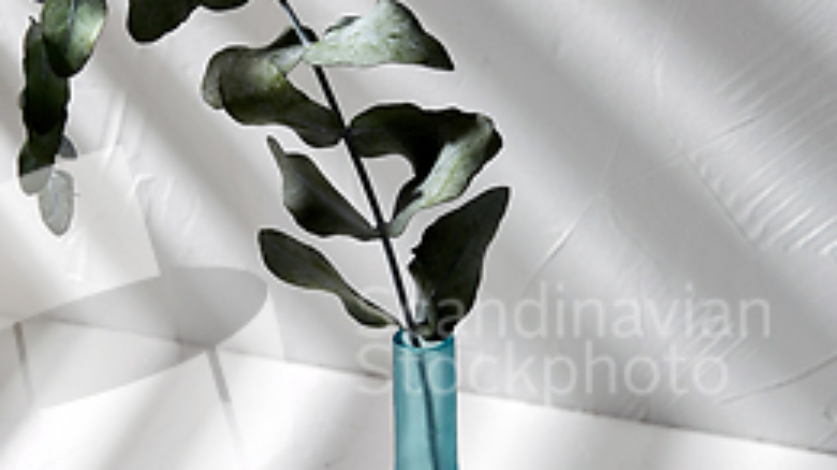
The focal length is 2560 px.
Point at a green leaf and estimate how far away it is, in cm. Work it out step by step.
Pixel: (455, 262)
Opposite edges: (423, 333), (490, 188)
Span in the image = sqrt((490 - 423)**2 + (333 - 188)**2) = 160 px
Actual span ~ 7.2 cm
Depth = focal length * actual span / span in the image = 2560 * 7.2 / 160 = 115.2 cm
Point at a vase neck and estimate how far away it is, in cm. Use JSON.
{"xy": [423, 410], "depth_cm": 116.9}
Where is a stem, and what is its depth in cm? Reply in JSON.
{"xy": [355, 159], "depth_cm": 112.5}
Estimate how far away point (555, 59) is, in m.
1.651
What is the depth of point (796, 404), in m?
1.683
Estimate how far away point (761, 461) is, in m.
1.676
